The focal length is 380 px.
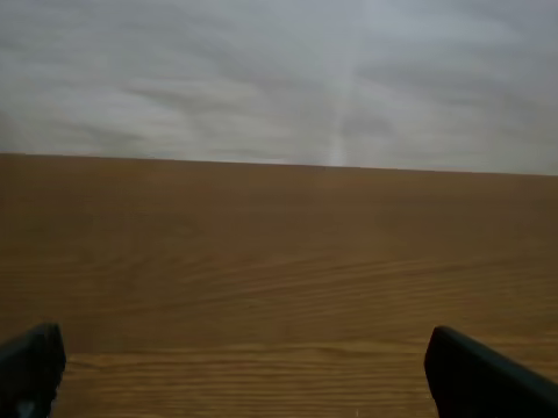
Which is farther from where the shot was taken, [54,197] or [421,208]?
[421,208]

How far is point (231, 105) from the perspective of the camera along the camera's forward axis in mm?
602

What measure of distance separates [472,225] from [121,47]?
1.855 feet

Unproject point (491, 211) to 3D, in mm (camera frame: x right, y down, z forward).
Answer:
(322, 5, 610)

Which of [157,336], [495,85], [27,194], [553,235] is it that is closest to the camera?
[157,336]

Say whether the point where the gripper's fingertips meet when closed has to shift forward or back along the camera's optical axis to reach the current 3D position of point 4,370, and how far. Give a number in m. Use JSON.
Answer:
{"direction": "back", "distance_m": 0.025}

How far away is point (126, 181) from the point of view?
1.725 feet

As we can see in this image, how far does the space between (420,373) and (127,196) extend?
0.39 metres

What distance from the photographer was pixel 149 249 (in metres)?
0.40

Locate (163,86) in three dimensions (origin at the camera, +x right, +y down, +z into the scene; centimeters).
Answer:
(-17.9, -18.9, 56.5)

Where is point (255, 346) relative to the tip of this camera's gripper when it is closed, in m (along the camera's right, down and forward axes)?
(-0.011, 0.079, 0.217)

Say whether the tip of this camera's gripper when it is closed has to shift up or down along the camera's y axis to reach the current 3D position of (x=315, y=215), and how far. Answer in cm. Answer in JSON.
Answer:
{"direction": "up", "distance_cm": 2.7}

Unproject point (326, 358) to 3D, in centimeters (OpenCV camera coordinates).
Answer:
(3.8, 12.3, 31.6)

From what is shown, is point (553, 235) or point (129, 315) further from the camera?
point (553, 235)

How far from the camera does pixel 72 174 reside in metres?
0.52

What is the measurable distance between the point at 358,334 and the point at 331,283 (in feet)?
0.22

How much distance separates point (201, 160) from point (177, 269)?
0.939 feet

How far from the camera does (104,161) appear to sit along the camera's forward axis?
57.4cm

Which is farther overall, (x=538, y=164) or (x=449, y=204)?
(x=538, y=164)

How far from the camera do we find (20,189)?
46.4 centimetres

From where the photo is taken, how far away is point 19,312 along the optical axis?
298mm

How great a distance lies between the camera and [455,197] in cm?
63.6

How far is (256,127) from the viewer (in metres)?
0.63

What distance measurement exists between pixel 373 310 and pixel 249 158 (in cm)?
36.4

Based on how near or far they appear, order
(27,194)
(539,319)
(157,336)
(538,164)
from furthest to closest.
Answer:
(538,164) > (27,194) > (539,319) > (157,336)

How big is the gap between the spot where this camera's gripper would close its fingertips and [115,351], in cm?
23.7

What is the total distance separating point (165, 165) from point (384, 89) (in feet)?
1.24
